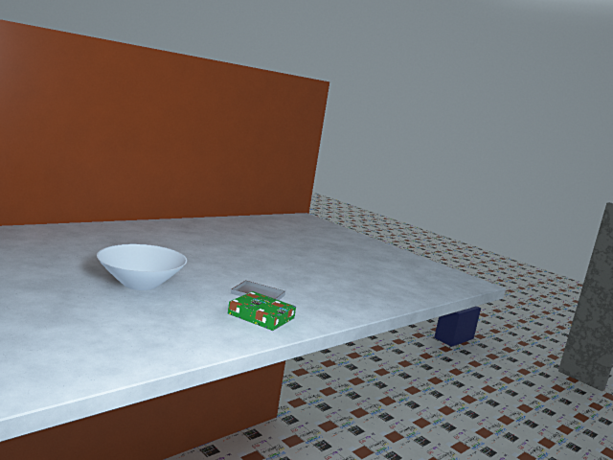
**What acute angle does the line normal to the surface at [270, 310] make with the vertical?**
2°

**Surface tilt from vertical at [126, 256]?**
42°

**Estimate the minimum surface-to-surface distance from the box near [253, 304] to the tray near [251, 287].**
18 mm

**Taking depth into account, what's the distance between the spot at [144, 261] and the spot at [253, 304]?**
276 mm

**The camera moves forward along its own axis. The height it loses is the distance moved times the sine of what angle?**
14°

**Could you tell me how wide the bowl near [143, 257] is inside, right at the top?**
162 mm

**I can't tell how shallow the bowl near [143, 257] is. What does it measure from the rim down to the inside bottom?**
52 mm

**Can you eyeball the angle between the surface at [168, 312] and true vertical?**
90°

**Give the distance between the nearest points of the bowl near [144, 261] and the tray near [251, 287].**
103 mm

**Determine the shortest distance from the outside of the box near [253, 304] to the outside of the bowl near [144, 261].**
121 mm

